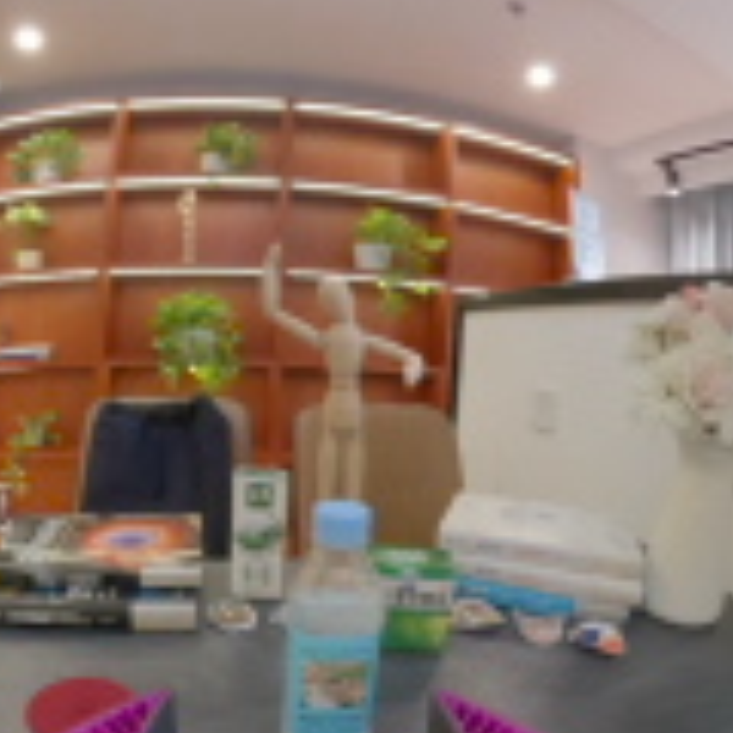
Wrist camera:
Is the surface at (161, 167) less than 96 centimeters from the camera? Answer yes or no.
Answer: No.
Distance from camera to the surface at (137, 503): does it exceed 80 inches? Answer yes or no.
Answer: No.
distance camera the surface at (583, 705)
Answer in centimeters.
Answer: 33.2
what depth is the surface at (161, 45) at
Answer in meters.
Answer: 1.983
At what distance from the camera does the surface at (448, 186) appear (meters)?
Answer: 2.548
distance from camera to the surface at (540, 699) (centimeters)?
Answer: 34.4
